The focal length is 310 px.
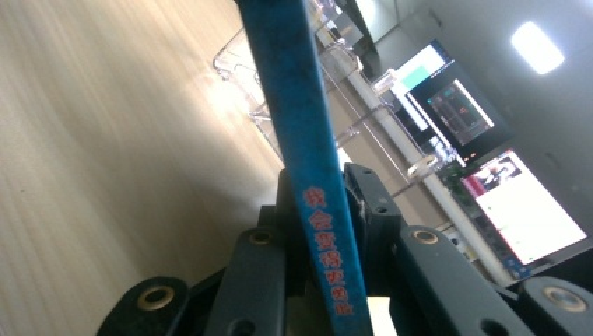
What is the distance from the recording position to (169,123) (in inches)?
8.74

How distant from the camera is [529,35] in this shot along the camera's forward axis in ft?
7.719

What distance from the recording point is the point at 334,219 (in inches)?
2.47

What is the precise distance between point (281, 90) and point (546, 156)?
5.352m

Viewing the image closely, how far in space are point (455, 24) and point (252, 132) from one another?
488.1cm

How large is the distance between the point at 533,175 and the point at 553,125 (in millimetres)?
2905

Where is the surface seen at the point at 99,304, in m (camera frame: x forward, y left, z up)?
(0.117, 0.076, -0.053)

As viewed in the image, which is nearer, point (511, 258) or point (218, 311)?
point (218, 311)

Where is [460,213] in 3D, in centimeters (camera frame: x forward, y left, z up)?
(156.9, -85.6, -23.5)

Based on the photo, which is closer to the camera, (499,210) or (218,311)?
(218,311)

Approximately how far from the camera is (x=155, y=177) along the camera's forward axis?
0.180 m

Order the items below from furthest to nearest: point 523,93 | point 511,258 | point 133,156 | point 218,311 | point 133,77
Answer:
1. point 523,93
2. point 511,258
3. point 133,77
4. point 133,156
5. point 218,311

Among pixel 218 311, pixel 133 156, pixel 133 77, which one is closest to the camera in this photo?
pixel 218 311

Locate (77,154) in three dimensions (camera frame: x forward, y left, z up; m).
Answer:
(0.148, 0.107, 0.007)

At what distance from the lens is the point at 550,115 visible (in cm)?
372.7

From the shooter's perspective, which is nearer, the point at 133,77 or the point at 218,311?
the point at 218,311

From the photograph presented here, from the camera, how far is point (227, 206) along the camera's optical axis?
218mm

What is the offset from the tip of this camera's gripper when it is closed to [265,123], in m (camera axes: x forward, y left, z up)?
(0.244, 0.045, 0.058)

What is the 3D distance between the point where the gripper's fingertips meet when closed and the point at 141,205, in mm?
103

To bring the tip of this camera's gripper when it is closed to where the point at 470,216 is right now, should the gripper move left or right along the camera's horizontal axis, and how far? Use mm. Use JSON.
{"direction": "right", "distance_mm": 1034}

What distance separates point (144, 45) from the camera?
0.260 m

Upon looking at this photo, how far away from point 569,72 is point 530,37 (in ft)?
4.200

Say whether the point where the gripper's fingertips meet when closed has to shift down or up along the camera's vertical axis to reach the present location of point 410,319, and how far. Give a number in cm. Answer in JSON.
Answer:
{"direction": "down", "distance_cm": 2.7}

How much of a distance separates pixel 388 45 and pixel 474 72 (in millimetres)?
1340

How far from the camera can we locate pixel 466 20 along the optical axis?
3965 mm

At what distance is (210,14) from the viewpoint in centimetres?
46.5
